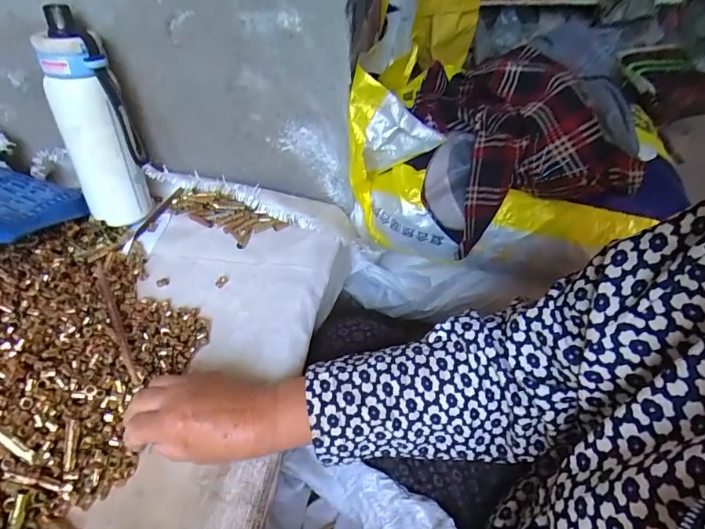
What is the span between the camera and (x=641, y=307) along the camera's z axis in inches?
10.30

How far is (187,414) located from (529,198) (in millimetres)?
448

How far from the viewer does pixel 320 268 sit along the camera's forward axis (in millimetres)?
521

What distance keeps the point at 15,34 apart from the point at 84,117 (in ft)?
0.376

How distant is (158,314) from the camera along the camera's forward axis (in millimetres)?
479

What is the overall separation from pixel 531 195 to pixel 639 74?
130.0 centimetres

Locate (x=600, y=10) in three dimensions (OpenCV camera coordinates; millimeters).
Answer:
(1083, -1111, 1932)

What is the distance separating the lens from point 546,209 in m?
0.550

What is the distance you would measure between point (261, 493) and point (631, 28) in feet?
7.136

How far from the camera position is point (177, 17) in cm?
44.9

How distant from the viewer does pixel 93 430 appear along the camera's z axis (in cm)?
37.7

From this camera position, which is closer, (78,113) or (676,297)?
(676,297)

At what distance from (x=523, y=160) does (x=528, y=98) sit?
0.076 metres

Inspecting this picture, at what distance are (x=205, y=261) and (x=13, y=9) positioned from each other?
1.049 feet

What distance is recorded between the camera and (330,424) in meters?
0.351

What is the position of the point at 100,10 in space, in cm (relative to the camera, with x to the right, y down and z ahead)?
(-25.8, -26.0, 45.2)

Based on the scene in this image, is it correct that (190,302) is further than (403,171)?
No

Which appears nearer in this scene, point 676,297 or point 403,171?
point 676,297

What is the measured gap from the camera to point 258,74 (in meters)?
0.492

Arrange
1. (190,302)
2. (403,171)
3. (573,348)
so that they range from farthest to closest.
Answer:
1. (403,171)
2. (190,302)
3. (573,348)

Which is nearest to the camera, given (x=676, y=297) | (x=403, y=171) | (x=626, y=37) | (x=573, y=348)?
(x=676, y=297)

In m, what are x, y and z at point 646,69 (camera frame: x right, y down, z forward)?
(0.974, -0.647, 1.465)

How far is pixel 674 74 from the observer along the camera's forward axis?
1.417m
